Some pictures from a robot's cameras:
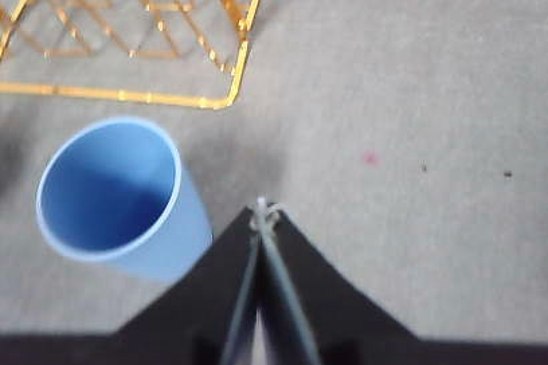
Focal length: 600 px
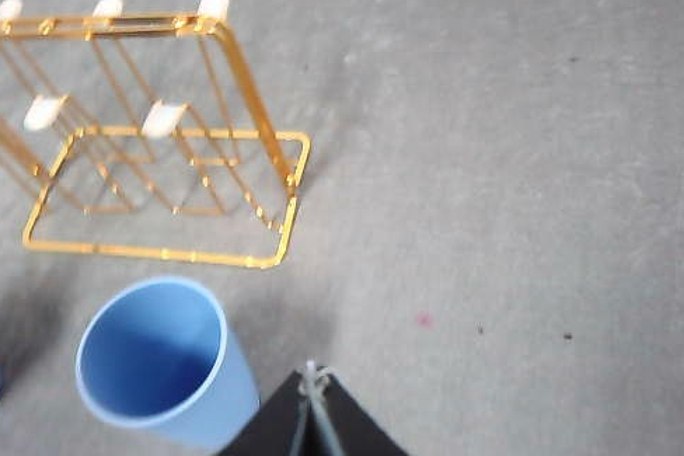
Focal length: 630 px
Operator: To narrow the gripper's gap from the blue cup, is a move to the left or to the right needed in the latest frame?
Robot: left
